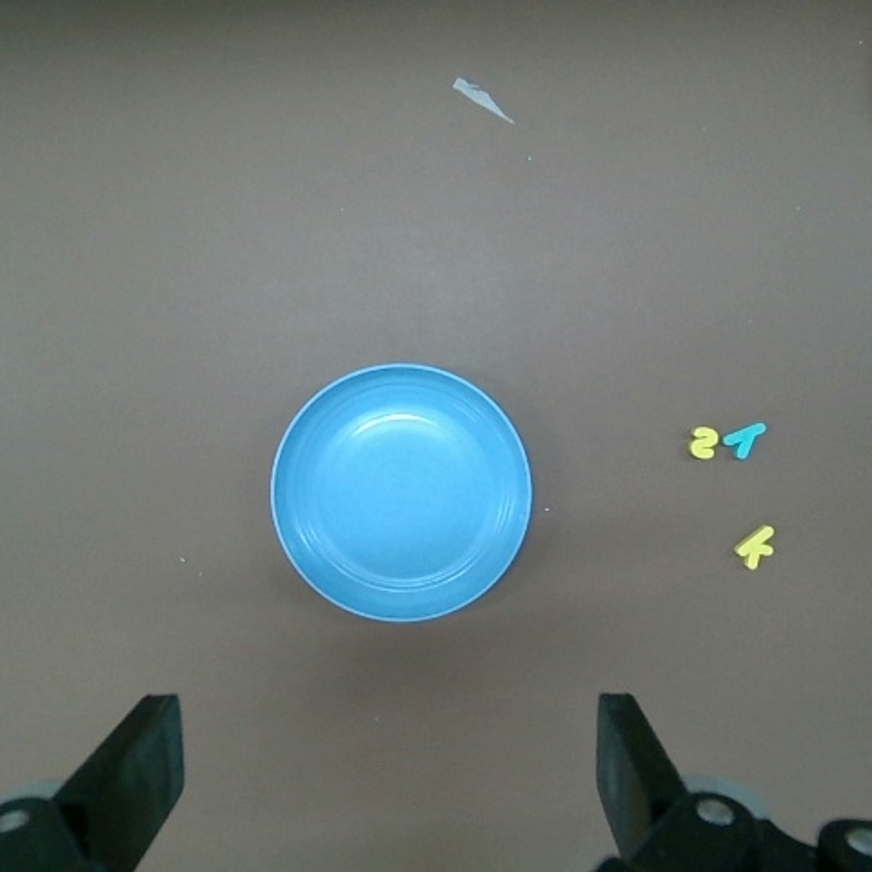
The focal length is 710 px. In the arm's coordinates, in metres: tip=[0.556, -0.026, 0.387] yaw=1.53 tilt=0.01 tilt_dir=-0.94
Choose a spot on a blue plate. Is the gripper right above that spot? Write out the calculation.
Blue plate: at (400, 498)
Going straight down, the gripper lands at: (427, 477)
Offset right in the image: about -0.021 m
Offset up in the image: about -0.016 m
Image right, in the arm's axes = (cos(yaw), sin(yaw)) = (cos(1.53), sin(1.53)) = (0.041, 0.999)
Image up, in the arm's axes = (-sin(yaw), cos(yaw)) = (-0.999, 0.041)
Move = offset right * image right + offset up * image up = -0.021 * (0.041, 0.999) + (-0.016) * (-0.999, 0.041) = (0.015, -0.022) m
New position = tip + move = (0.556, -0.026) + (0.015, -0.022) = (0.571, -0.048) m
Length of the move = sqrt(0.015^2 + (-0.022)^2) = 0.027 m
Lined up (within 0.02 m)? 0.027 >= 0.02, so no
